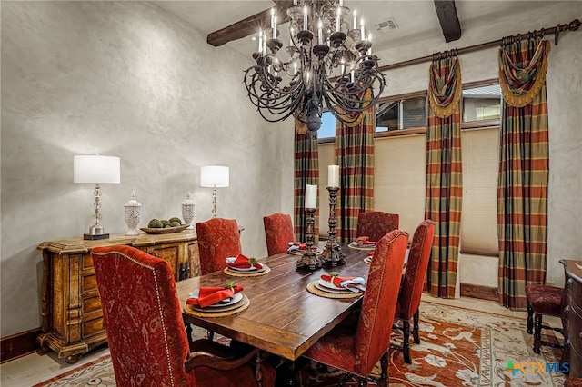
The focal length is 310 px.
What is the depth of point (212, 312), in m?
1.38
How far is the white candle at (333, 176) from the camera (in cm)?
209.8
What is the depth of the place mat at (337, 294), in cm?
160.8
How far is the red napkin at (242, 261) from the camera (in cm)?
207.4
